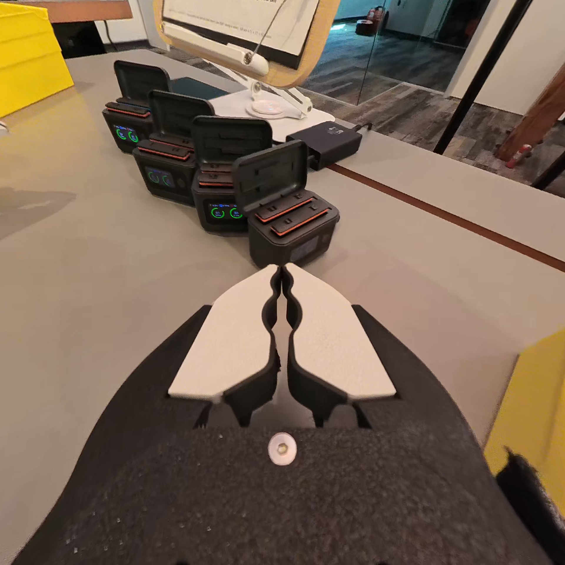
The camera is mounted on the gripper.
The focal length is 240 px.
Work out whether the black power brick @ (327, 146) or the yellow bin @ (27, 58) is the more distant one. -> The yellow bin, by depth.
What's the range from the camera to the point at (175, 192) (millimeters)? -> The depth is 269 mm.
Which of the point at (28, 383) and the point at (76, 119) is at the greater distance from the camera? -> The point at (76, 119), by depth.
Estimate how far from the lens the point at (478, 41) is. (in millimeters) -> The point at (478, 41) sits about 2500 mm away.
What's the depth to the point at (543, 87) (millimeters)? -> Close to 2412 mm.
